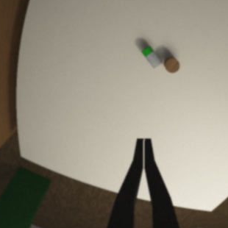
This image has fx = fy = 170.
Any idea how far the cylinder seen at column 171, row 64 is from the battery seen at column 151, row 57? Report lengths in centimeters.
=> 5.0 centimeters.
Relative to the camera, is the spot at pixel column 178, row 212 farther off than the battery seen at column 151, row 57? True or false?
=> True.
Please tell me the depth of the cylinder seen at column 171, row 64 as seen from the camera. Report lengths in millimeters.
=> 364 millimeters.
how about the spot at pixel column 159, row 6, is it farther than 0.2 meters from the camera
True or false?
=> True.
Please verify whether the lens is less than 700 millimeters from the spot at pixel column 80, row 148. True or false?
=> True.
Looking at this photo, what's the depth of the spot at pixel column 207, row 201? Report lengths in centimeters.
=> 61.1 centimeters.
